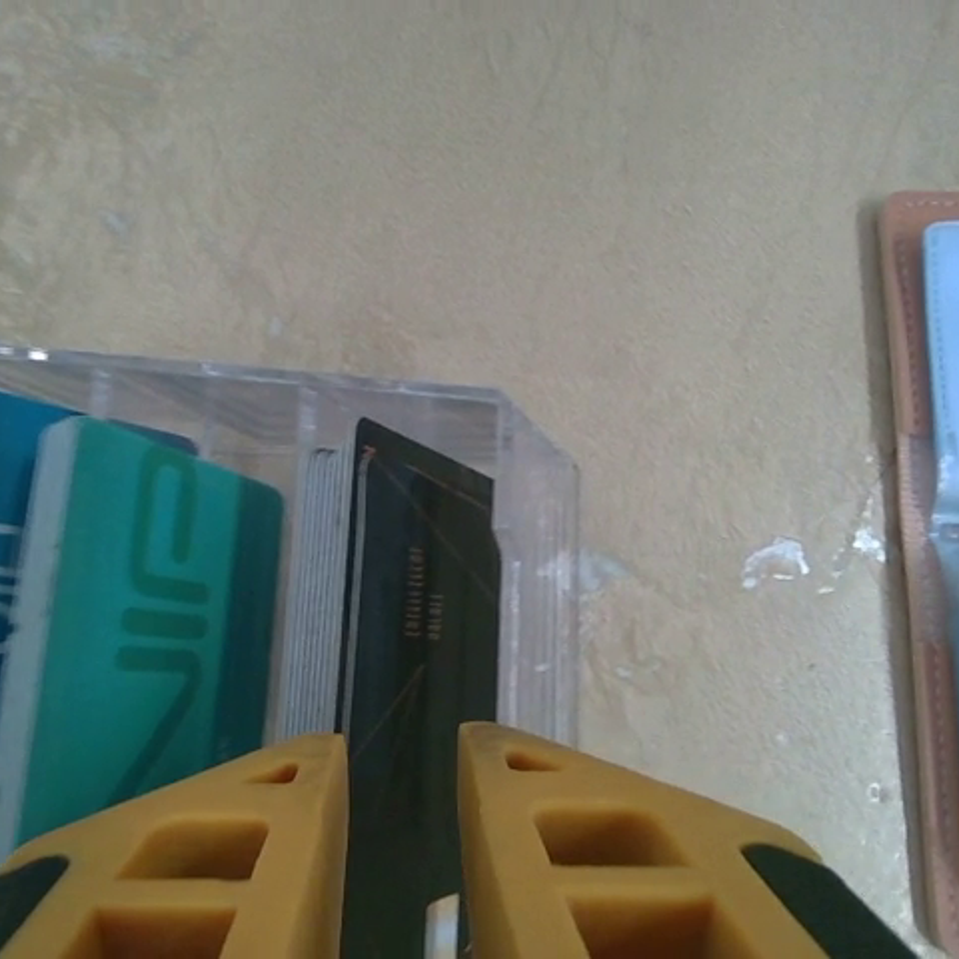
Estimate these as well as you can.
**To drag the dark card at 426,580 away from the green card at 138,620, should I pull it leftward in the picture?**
no

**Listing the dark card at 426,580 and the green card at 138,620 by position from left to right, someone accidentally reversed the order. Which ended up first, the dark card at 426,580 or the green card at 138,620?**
the dark card

